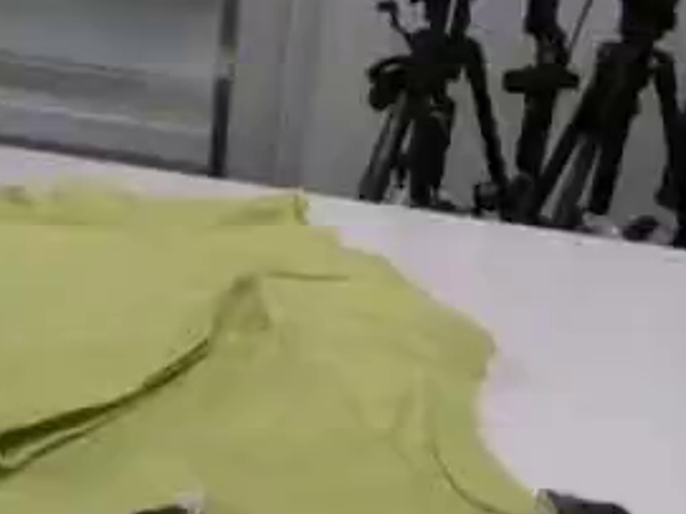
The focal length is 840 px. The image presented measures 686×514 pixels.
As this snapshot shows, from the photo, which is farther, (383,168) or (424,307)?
(383,168)

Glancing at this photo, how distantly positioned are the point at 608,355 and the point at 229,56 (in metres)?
0.66

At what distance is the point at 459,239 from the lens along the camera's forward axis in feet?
1.76

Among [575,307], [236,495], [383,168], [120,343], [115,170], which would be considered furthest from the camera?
[383,168]

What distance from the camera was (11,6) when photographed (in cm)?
140.6

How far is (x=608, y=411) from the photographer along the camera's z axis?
0.33m

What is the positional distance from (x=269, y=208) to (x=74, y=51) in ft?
3.42

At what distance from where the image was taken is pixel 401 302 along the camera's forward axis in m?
0.39

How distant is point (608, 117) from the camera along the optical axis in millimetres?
1173

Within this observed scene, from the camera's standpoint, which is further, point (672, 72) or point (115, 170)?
point (672, 72)

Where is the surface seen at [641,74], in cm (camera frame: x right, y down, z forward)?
(41.0, -24.8, 117.0)

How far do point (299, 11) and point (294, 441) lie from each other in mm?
1381

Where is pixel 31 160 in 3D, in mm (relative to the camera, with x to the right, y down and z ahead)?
(-210, -64, 578)

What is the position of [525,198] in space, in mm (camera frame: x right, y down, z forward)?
(258, -80, 1196)

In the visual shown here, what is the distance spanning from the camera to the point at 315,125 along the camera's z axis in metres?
1.61

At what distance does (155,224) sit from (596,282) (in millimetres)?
256

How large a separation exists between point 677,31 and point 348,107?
0.59 meters

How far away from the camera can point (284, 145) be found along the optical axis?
63.34 inches

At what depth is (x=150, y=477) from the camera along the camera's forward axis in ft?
0.79

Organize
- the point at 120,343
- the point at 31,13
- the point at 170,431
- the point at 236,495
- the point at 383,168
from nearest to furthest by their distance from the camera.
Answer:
the point at 236,495 → the point at 170,431 → the point at 120,343 → the point at 383,168 → the point at 31,13

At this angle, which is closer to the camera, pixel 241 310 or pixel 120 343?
pixel 120 343

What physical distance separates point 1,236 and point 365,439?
232 mm

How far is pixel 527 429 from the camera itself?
0.30m
